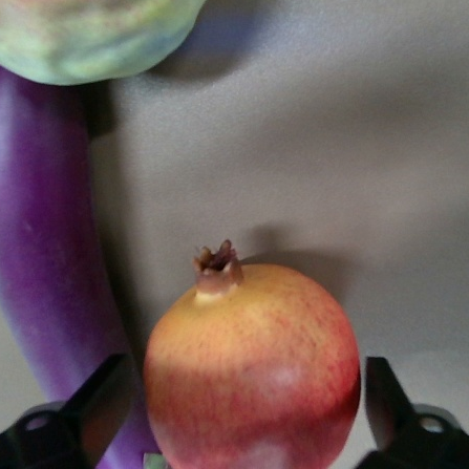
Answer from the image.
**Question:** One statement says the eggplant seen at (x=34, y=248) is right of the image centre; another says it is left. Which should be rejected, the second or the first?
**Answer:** the first

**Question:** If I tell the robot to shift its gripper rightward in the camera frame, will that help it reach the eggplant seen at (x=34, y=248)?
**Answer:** no

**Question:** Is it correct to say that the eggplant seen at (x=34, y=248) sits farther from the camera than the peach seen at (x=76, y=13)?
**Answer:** yes

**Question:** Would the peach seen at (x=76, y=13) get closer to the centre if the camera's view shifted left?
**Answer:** yes

